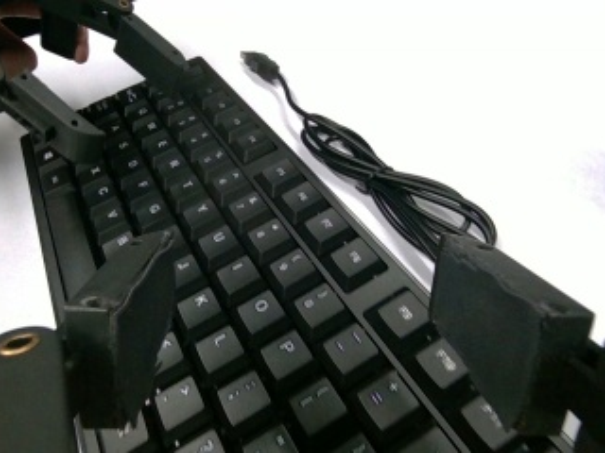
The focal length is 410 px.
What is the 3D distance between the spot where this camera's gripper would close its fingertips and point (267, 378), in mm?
52

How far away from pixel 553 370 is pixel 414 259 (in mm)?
113

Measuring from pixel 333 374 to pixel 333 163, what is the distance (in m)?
0.11

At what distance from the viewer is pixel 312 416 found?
0.411 ft

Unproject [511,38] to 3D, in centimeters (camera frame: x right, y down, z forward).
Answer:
(13.7, -12.4, 28.4)

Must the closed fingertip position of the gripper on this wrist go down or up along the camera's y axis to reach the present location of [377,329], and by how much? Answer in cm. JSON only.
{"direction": "down", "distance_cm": 2.9}

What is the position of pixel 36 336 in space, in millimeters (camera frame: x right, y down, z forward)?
(-42, 17, 61)

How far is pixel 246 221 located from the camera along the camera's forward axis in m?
0.17

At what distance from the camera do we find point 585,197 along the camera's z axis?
0.20 metres

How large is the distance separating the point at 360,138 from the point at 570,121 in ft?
0.36

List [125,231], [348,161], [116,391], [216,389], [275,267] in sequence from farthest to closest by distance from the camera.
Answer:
[348,161] > [125,231] > [275,267] > [216,389] > [116,391]

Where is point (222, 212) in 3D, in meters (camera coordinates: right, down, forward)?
(-0.037, -0.006, 0.186)

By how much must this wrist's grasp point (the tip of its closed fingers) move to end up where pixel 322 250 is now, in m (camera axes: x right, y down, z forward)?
(0.010, 0.003, 0.052)

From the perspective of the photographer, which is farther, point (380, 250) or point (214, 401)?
point (380, 250)

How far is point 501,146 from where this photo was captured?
222mm

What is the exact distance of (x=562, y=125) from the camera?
22.8cm

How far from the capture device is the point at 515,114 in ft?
0.78

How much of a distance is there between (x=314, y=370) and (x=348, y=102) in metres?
0.17

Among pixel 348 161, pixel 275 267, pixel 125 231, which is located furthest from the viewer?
pixel 348 161

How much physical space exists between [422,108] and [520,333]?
199mm

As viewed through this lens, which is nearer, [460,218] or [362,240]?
[362,240]

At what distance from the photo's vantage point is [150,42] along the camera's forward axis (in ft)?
0.65

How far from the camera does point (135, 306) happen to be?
0.224ft

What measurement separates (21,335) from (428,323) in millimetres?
118

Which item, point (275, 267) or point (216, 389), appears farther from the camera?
point (275, 267)

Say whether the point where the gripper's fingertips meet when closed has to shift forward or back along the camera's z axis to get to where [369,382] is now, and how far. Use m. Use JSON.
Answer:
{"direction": "forward", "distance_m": 0.019}

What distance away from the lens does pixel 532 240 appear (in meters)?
0.18
